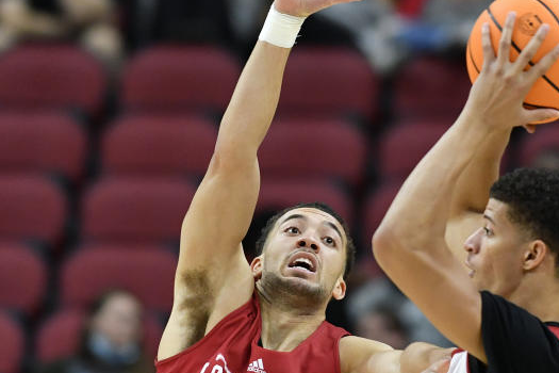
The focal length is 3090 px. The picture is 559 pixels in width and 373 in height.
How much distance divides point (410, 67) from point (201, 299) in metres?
10.6

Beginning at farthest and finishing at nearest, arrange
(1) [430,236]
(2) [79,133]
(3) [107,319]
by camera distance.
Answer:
(2) [79,133] → (3) [107,319] → (1) [430,236]

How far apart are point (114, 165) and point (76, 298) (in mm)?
1599

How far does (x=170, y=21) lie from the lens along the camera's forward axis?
68.5 ft

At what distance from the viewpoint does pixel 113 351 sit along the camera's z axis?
54.4 ft

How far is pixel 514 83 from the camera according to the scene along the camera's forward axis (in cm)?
761

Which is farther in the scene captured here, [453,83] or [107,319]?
[453,83]

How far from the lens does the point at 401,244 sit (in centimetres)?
751

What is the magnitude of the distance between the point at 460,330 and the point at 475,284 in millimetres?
895

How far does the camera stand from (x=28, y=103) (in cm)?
2058

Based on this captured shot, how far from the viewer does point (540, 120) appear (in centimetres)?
810

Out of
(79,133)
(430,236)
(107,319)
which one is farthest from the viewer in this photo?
(79,133)

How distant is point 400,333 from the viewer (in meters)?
16.3

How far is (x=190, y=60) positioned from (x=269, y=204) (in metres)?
2.49

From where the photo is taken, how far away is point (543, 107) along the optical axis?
27.9 ft

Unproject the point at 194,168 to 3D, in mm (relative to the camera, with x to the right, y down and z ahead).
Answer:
(-536, -110, 19494)

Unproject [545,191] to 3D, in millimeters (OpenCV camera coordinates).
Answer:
(721, 13, 8366)

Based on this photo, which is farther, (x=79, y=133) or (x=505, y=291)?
(x=79, y=133)

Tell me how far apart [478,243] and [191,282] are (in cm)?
137

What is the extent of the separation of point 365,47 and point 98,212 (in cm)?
262

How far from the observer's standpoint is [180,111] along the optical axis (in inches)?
795

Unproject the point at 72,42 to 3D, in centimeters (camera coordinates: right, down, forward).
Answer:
(-142, -99, 2137)

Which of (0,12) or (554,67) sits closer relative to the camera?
(554,67)
